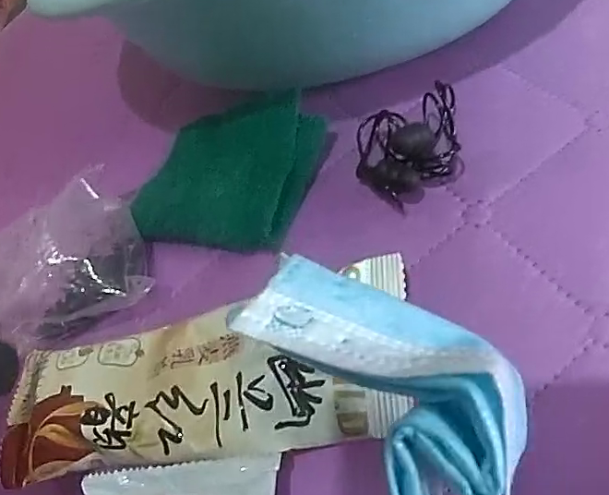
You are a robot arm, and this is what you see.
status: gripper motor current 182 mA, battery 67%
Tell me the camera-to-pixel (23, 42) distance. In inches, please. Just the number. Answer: 16.7
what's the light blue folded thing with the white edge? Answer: it's a disposable face mask.
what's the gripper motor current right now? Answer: 182 mA
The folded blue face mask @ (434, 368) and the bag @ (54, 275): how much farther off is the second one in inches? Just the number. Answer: 4.5
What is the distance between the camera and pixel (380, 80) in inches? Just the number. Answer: 9.1
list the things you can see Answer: face mask, snack packet, green cloth or pad, tangled black cord, clear plastic bag, pale blue-green basin
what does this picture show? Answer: a bunch of small items, like a face mask, a snack wrapper, a green pad and tangled dark earphones or wire, lying on a purple quilted surface next to a pale blue-green container.
